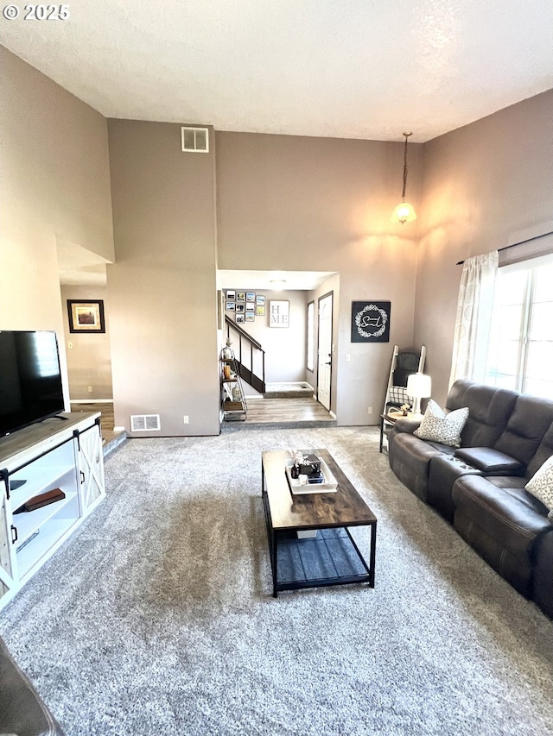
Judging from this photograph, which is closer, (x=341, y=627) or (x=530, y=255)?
(x=341, y=627)

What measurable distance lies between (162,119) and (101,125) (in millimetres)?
736

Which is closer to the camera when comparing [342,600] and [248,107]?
[342,600]

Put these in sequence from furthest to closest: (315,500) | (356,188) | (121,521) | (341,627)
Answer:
(356,188) → (121,521) → (315,500) → (341,627)

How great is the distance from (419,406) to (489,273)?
1924mm

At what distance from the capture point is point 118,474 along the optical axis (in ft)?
10.8

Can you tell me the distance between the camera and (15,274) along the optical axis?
2518mm

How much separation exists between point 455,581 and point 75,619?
220cm

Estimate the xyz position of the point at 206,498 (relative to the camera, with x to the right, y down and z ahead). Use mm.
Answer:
(-638, 1196, 2816)

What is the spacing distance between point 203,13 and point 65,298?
16.4ft

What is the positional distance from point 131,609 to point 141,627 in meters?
0.14

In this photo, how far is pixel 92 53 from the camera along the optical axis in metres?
2.73

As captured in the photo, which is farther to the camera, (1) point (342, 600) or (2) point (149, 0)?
(2) point (149, 0)

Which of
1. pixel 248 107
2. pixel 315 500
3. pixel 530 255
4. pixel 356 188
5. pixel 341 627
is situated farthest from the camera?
pixel 356 188

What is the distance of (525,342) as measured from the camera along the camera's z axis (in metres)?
3.11

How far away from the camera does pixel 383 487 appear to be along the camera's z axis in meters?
3.04

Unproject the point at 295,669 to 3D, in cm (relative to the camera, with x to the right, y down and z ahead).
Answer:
(9, 137, 139)

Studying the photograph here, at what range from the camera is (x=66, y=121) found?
3189mm

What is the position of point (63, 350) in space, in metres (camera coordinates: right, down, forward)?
(-2.12, -0.17, 3.06)

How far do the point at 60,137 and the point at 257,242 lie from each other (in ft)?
7.92

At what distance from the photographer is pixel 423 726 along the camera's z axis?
1.19 meters

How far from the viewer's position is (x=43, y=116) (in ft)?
9.35

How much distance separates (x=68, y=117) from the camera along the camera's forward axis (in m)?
3.21
